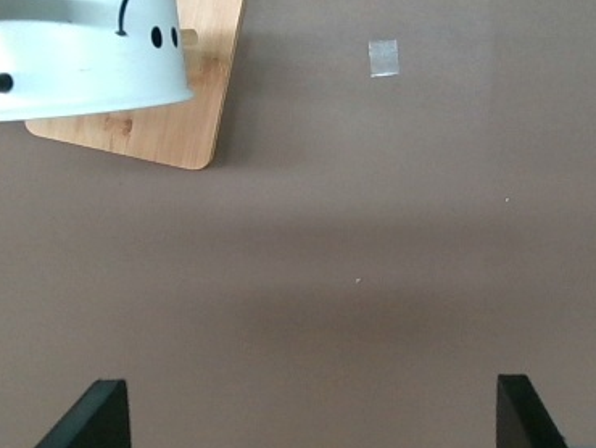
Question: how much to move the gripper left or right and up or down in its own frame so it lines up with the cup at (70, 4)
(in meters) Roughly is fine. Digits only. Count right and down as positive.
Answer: (-0.10, -0.11)

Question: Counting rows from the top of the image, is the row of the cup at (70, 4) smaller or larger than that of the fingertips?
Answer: smaller

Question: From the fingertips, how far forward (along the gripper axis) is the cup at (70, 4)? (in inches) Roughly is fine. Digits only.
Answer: 4

